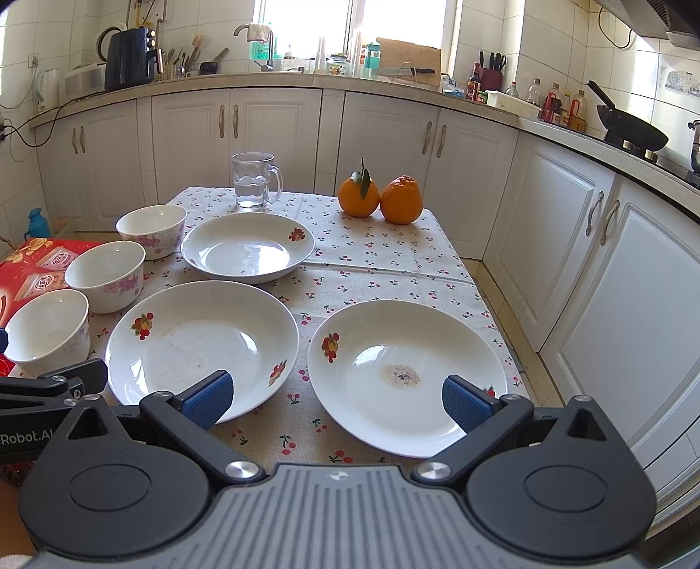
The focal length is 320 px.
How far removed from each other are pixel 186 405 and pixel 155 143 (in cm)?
150.1

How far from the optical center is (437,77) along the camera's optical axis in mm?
1336

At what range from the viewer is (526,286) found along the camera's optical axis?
1.106m

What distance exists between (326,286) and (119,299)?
25.3 centimetres

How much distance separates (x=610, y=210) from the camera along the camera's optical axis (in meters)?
0.649

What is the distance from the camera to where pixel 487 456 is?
6.2 cm

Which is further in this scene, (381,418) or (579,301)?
(579,301)

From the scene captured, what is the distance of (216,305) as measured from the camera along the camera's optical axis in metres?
0.331

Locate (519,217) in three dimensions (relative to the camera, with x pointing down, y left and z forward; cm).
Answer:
(-34.1, -74.5, 116.5)

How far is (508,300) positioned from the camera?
4.062ft

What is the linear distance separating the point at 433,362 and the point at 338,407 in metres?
0.113

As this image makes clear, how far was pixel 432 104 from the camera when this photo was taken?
105.6cm

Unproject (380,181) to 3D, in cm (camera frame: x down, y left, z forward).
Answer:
(-49.7, -17.5, 129.6)

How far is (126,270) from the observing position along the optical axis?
13.89 inches

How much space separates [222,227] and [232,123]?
0.940m

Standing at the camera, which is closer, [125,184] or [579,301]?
[579,301]

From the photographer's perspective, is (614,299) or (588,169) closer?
(614,299)

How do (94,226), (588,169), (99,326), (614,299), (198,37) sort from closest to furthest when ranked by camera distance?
(99,326) < (614,299) < (588,169) < (198,37) < (94,226)

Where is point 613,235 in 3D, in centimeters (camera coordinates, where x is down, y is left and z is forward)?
(-18.0, -76.0, 65.0)

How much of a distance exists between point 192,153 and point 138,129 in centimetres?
31.0

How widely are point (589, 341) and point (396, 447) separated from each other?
0.860 m

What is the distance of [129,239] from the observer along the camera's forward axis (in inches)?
14.34

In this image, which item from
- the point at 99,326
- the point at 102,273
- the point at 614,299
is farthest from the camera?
the point at 614,299
